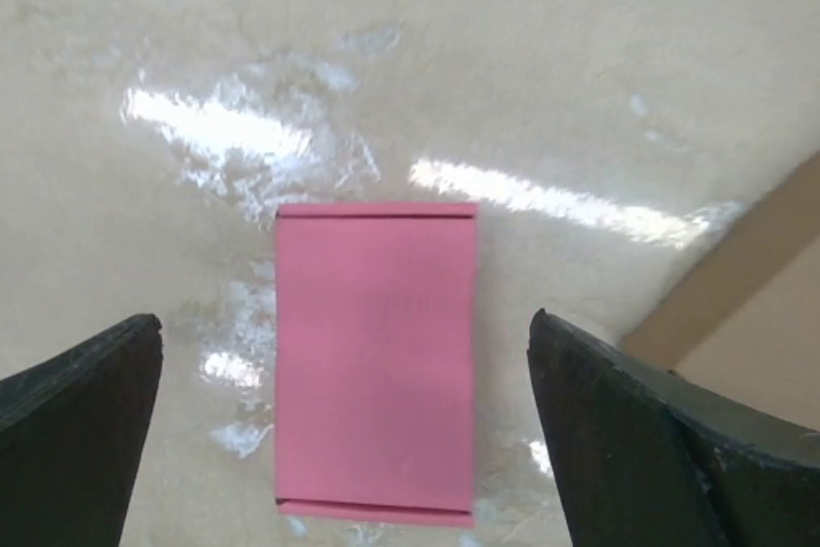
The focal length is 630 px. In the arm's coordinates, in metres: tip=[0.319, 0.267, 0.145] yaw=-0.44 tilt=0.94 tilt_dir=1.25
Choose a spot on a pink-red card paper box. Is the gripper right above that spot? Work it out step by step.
Pink-red card paper box: at (373, 275)
Where the gripper would land: (387, 309)
Error right in the picture ≈ -0.005 m
Error up in the picture ≈ 0.014 m
Picture right, in the arm's axes = (cos(yaw), sin(yaw)) = (cos(-0.44), sin(-0.44)) = (0.905, -0.426)
Picture up, in the arm's axes = (-sin(yaw), cos(yaw)) = (0.426, 0.905)
Move = error right * picture right + error up * picture up = -0.005 * (0.905, -0.426) + 0.014 * (0.426, 0.905) = (0.001, 0.015) m
Target = tip + move = (0.319, 0.267) + (0.001, 0.015) = (0.320, 0.282) m
Length of the move = sqrt(0.001^2 + 0.015^2) = 0.015 m
Lined up (within 0.02 m)? 0.015 < 0.02, so yes
